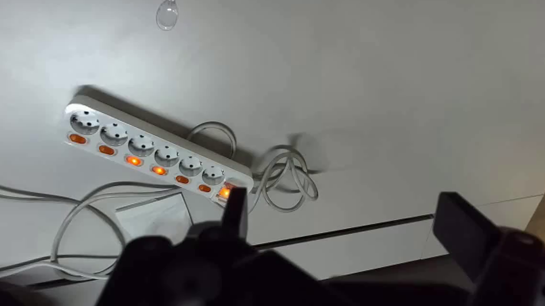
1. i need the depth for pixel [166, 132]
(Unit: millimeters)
approx. 576 millimeters
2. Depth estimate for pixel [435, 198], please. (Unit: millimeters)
approx. 857 millimeters
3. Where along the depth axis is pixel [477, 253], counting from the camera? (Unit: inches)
approx. 5.0 inches
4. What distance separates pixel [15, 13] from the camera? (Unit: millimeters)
approx. 466 millimeters
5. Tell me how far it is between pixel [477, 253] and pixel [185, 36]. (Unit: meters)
approx. 0.495 meters
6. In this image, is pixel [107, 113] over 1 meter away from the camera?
nope
